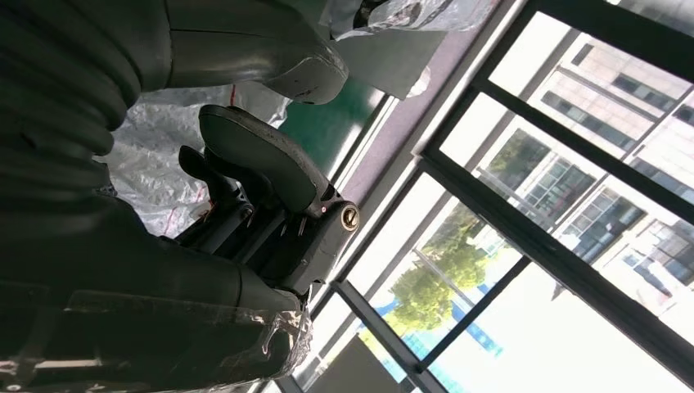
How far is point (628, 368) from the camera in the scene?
2.12m

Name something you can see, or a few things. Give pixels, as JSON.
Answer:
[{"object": "parcel", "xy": [156, 168]}]

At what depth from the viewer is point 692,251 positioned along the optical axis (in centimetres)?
199.1

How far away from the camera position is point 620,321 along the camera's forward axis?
2.10m

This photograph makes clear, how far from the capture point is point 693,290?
77.99 inches

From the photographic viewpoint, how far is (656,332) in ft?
6.63

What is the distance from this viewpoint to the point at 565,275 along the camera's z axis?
7.460 feet
